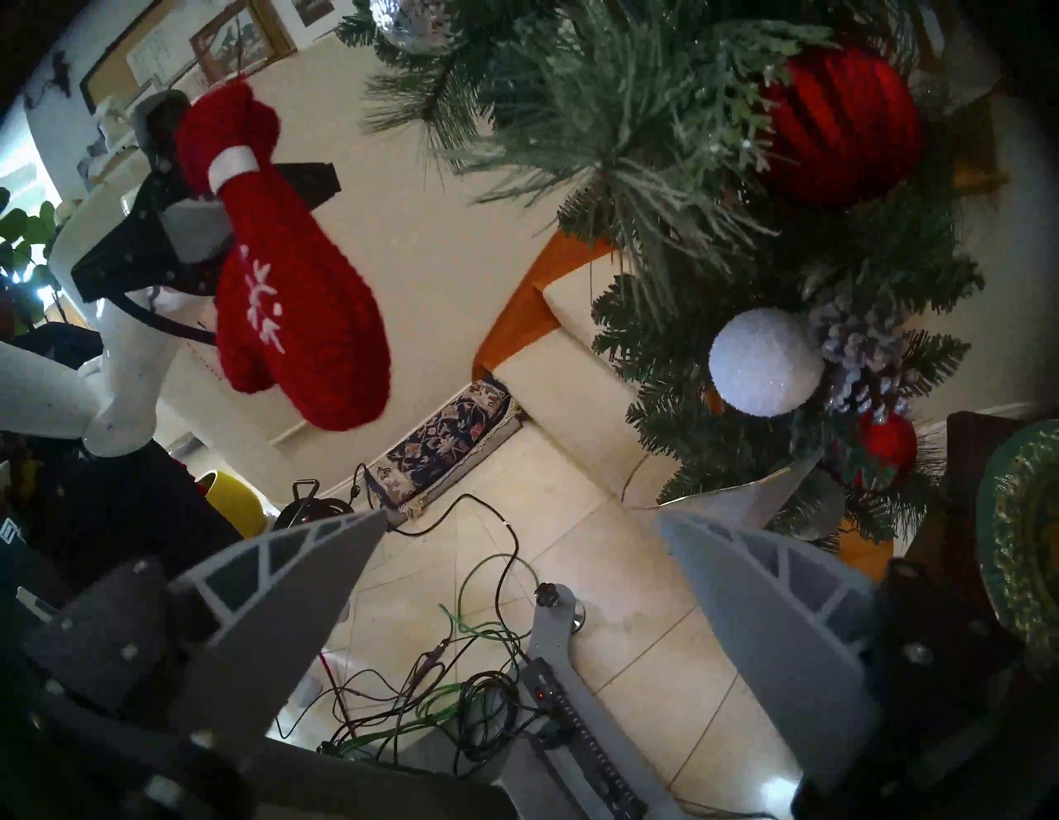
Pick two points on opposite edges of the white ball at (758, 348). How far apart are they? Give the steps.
Physical size: about 6.6 cm
Edges: (743, 312), (785, 412)
Size in pixels = sqrt((785 - 743)^2 + (412 - 312)^2) = 108 px
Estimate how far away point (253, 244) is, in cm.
10.7
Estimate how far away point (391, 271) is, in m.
1.420
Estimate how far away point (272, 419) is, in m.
1.462
